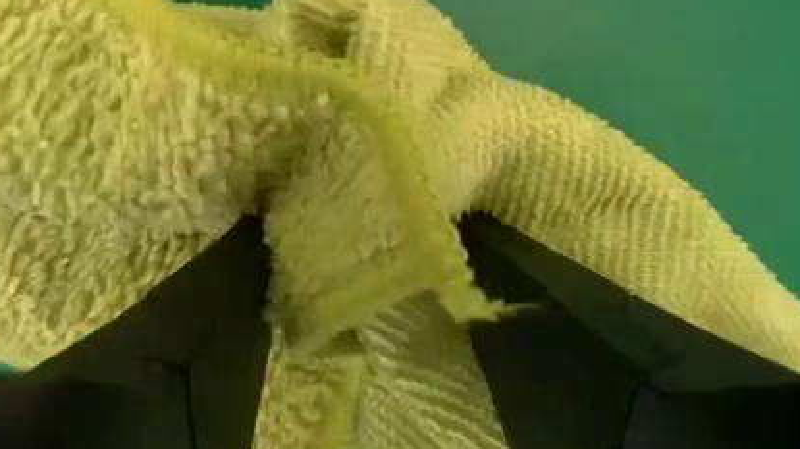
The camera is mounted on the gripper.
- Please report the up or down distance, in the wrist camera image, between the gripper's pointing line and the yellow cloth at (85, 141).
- up: 1.0 in
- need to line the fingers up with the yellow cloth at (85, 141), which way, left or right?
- left
